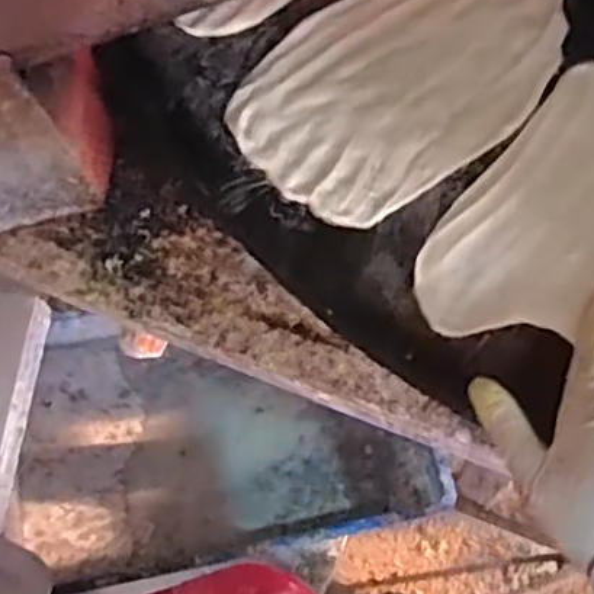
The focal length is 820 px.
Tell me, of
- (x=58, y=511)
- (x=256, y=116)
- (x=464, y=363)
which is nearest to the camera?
(x=464, y=363)

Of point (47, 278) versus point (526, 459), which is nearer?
point (526, 459)

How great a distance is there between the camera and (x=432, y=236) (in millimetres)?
528

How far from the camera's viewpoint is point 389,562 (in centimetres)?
134.3

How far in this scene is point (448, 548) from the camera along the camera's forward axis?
53.76 inches

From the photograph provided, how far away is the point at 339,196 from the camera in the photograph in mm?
538

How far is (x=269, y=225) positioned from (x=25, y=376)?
0.28 meters

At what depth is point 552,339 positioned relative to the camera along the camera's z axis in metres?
0.50

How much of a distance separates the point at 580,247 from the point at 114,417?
60.9 cm

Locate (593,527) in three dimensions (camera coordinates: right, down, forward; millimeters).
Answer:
(150, 117, 399)

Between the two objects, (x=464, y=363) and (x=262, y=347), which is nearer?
(x=464, y=363)

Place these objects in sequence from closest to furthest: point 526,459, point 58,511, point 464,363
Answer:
1. point 526,459
2. point 464,363
3. point 58,511

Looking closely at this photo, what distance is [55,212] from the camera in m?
0.63

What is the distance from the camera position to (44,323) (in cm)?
72.3

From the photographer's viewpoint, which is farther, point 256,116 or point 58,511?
point 58,511

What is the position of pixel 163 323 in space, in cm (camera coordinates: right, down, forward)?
(-9.7, 2.0, 60.4)

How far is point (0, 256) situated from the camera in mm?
633

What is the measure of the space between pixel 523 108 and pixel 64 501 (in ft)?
2.11

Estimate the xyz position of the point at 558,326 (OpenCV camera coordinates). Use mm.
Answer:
(162, 18, 498)

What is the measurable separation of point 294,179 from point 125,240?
0.15 m

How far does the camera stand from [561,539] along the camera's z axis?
0.41m

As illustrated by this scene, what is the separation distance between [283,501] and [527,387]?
47.7 cm

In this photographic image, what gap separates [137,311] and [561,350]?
0.30 meters
